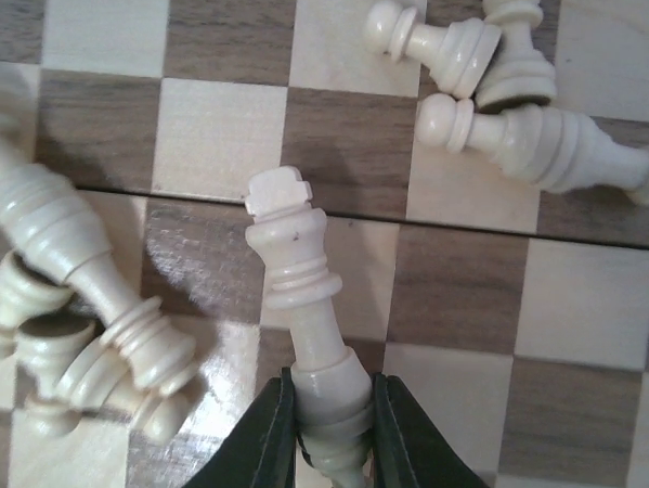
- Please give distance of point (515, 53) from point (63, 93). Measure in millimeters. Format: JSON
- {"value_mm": 104}
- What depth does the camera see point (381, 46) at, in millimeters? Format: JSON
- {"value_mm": 92}
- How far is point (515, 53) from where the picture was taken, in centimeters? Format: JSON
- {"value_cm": 8.6}
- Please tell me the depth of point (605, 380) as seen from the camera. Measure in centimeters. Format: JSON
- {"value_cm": 10.0}
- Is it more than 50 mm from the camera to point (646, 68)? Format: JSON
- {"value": true}
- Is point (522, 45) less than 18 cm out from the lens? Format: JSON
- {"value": true}
